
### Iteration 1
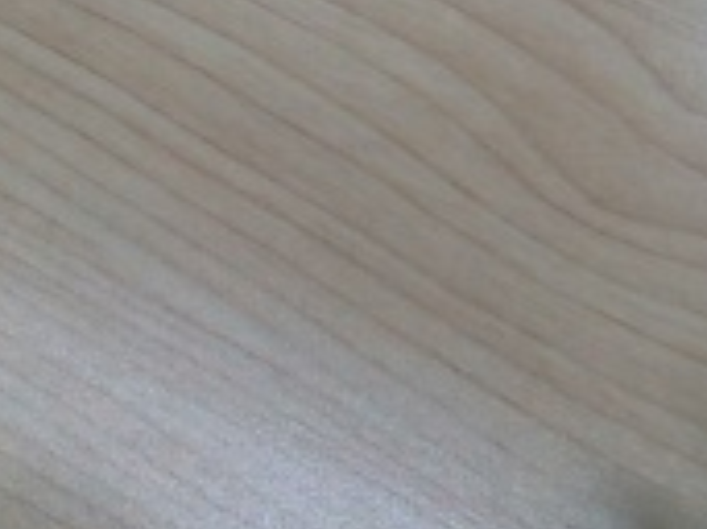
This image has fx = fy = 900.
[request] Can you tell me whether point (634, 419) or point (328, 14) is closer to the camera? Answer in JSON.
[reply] {"result": "point (634, 419)"}
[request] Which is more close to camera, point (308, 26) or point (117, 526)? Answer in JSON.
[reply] {"result": "point (117, 526)"}
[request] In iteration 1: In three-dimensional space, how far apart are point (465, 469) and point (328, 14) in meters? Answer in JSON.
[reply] {"result_m": 0.081}

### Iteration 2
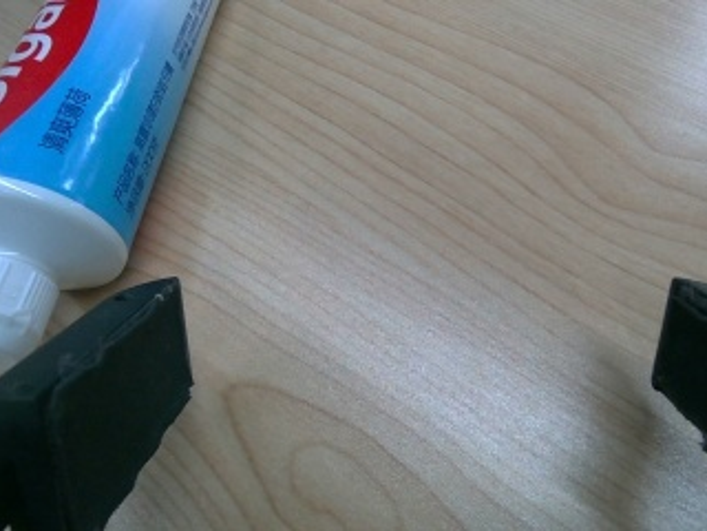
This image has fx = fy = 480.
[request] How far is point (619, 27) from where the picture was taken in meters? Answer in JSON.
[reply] {"result_m": 0.156}

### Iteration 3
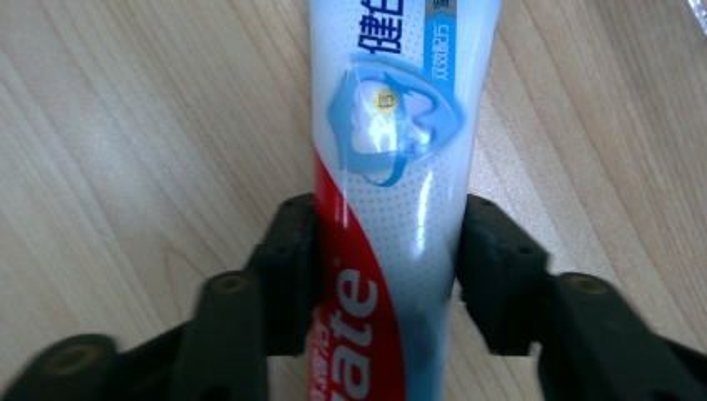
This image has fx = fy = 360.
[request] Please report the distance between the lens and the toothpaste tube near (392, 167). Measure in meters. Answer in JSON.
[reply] {"result_m": 0.073}
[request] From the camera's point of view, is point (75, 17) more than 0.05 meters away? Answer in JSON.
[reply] {"result": true}
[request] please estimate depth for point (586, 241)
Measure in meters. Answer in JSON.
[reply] {"result_m": 0.115}

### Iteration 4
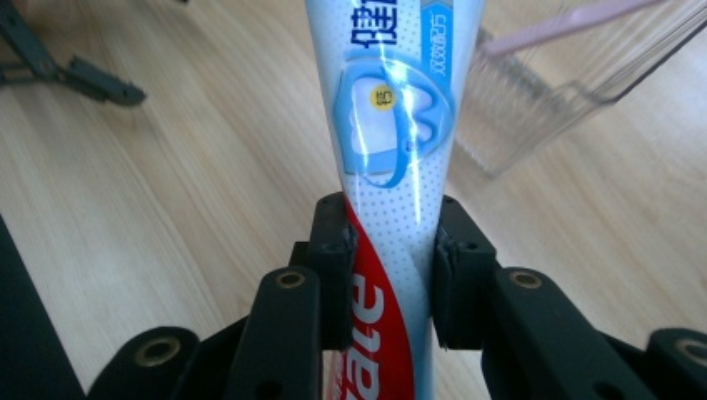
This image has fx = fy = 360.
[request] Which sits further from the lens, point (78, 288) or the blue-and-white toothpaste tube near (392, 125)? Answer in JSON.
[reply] {"result": "point (78, 288)"}
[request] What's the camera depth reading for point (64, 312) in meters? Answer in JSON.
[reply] {"result_m": 0.219}
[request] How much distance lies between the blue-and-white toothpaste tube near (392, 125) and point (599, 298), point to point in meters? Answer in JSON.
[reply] {"result_m": 0.210}
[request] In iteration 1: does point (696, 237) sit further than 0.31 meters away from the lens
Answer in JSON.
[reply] {"result": false}

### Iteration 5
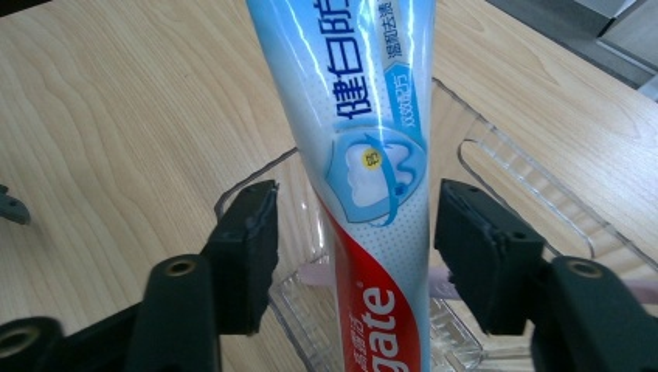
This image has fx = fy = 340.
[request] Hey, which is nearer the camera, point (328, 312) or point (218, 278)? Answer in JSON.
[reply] {"result": "point (218, 278)"}

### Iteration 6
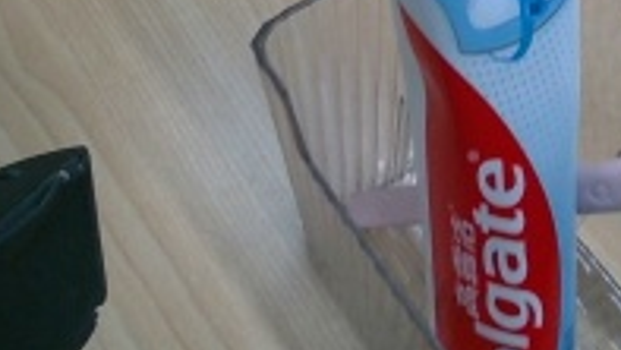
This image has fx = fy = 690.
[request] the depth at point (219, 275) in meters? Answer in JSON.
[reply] {"result_m": 0.231}
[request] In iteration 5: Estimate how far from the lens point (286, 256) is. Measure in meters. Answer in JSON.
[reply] {"result_m": 0.175}
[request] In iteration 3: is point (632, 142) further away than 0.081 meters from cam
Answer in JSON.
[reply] {"result": true}
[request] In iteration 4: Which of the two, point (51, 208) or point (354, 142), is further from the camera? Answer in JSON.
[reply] {"result": "point (51, 208)"}
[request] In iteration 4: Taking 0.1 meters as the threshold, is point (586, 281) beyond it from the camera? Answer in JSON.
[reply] {"result": true}
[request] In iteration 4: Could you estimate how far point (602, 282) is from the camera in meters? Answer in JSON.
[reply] {"result_m": 0.218}
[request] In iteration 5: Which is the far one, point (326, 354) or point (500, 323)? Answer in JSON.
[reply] {"result": "point (326, 354)"}
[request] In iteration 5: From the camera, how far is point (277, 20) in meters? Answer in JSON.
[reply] {"result_m": 0.086}
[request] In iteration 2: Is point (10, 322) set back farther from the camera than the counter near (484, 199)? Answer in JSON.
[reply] {"result": false}
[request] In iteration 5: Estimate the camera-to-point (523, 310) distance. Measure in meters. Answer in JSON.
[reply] {"result_m": 0.072}
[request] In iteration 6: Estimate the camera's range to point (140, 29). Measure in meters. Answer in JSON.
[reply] {"result_m": 0.278}
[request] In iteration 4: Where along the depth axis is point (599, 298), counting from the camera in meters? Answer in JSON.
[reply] {"result_m": 0.216}
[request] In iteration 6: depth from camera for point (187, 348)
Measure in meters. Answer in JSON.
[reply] {"result_m": 0.221}
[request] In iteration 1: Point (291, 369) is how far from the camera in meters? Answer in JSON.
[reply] {"result_m": 0.117}
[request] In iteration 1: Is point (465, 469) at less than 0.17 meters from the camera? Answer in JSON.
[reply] {"result": true}
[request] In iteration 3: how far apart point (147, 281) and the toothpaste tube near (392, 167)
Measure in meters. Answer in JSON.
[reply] {"result_m": 0.093}
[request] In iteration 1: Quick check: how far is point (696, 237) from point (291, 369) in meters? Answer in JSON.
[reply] {"result_m": 0.061}
